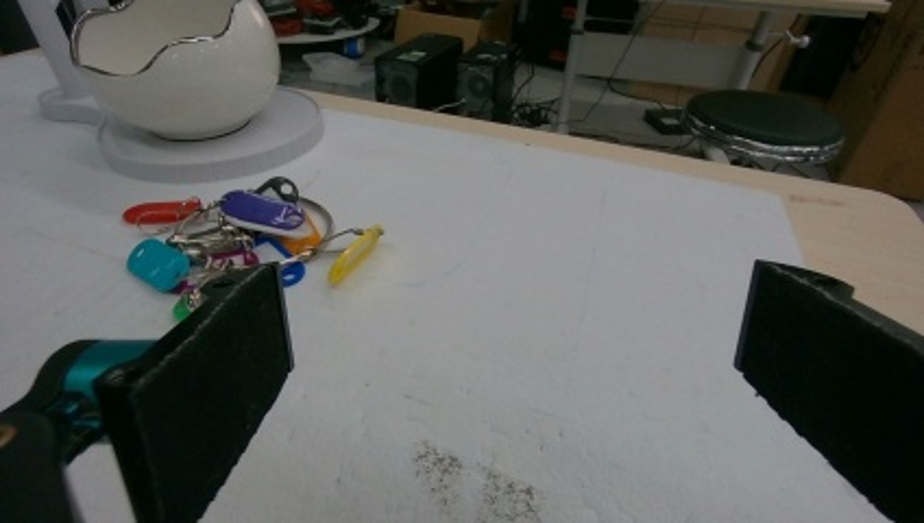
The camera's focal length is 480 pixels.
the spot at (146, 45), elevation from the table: 0.06 m
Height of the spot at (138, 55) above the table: 0.06 m
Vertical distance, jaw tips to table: 0.10 m
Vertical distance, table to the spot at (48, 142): 0.00 m
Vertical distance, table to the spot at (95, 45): 0.07 m
